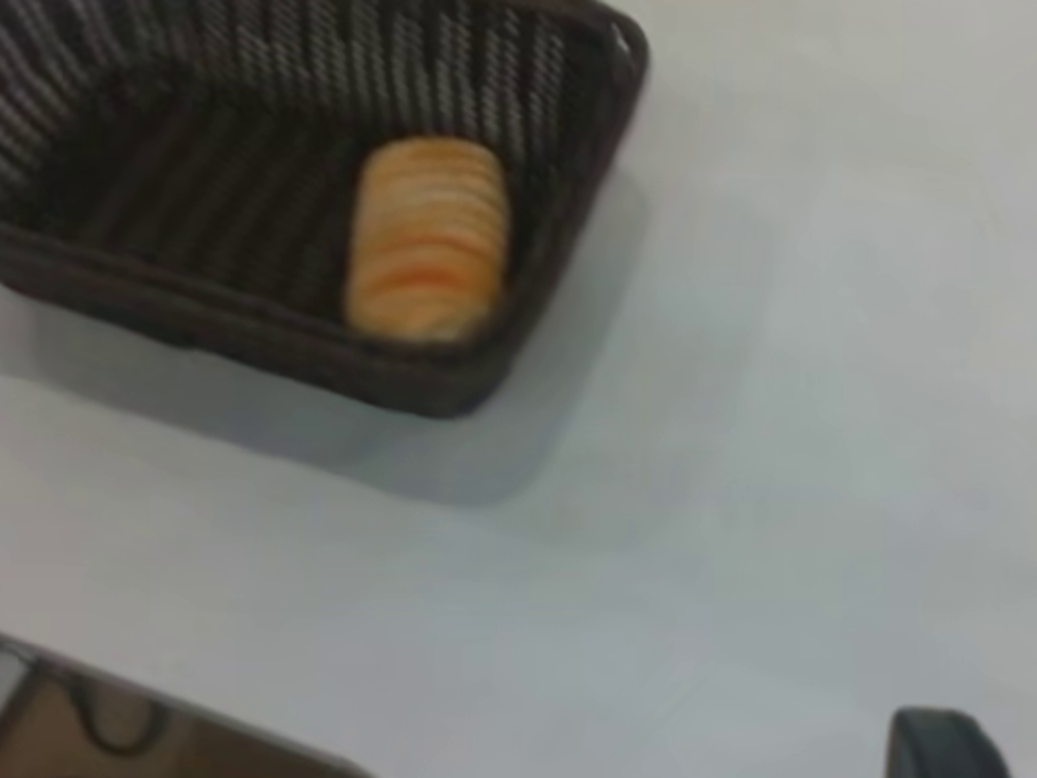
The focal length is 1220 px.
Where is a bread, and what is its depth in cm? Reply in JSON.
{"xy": [431, 236], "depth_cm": 46.6}
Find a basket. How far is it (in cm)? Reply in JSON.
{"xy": [587, 121], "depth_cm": 50.4}
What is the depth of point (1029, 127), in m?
0.603
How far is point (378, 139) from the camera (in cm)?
58.6
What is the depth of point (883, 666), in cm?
47.1
